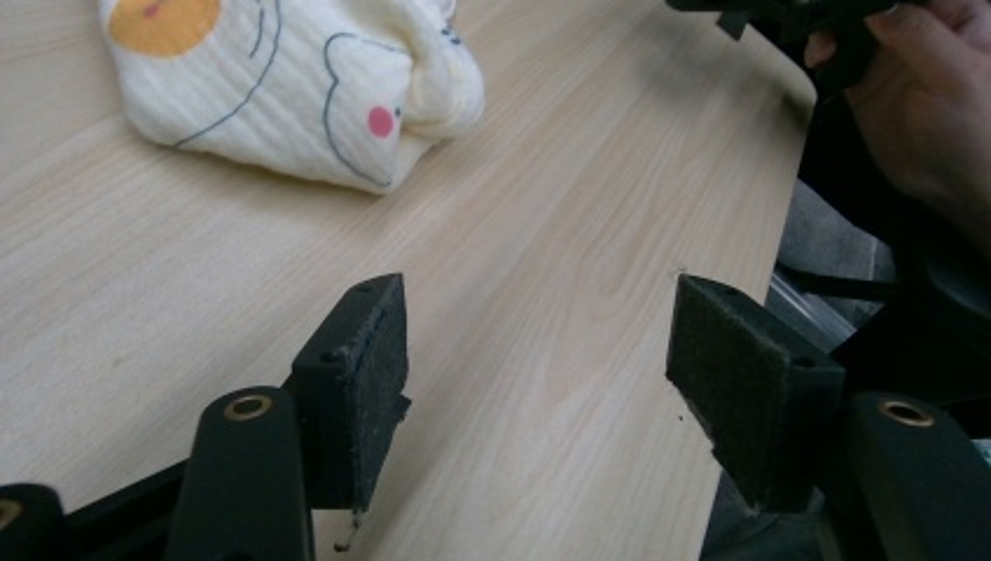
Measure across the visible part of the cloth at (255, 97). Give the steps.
Actual size: about 10.8 cm
Edge pixels: (125, 97), (482, 97)
Apparent size = 482 - 125 = 357 px
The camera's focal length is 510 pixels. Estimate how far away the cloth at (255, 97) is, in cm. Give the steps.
Depth = focal length * actual size / apparent size = 510 * 10.8 / 357 = 15.4 cm
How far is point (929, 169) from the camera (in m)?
0.29
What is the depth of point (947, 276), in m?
0.30
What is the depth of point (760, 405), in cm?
7.5
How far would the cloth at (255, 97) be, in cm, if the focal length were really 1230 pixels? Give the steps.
Depth = focal length * actual size / apparent size = 1230 * 10.8 / 357 = 37.2 cm
